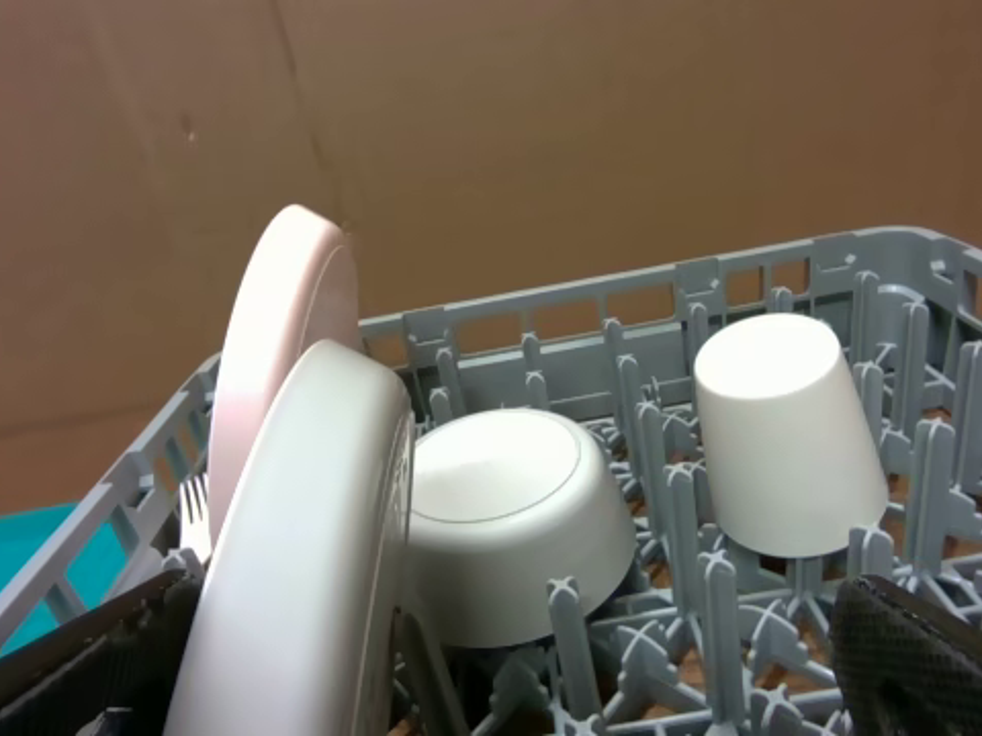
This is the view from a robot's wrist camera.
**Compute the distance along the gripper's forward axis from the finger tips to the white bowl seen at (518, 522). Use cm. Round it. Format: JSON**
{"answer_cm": 13}

